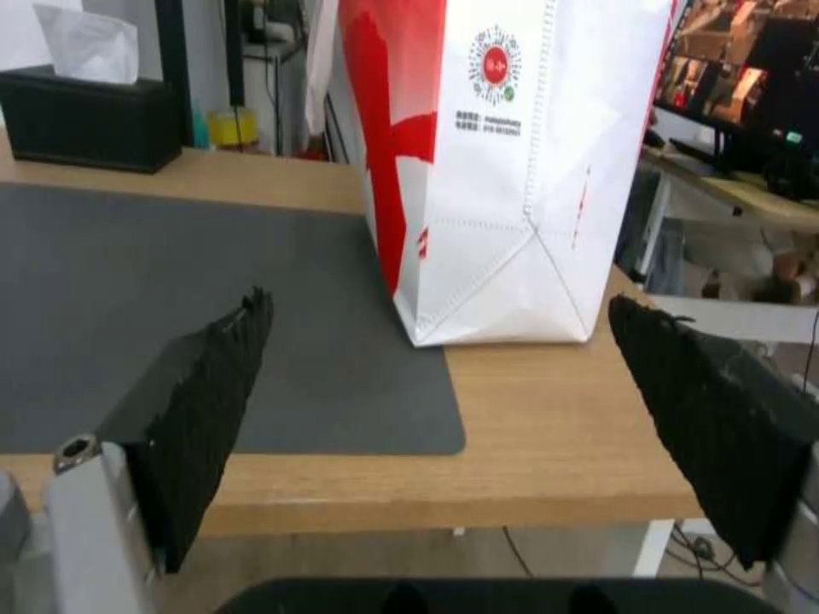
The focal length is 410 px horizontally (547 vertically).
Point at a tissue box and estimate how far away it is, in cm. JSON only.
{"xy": [64, 120], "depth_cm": 61.9}
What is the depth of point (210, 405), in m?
0.092
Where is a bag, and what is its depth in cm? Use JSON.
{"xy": [502, 118], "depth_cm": 35.8}
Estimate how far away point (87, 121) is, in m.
0.624
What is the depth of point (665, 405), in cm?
10.3
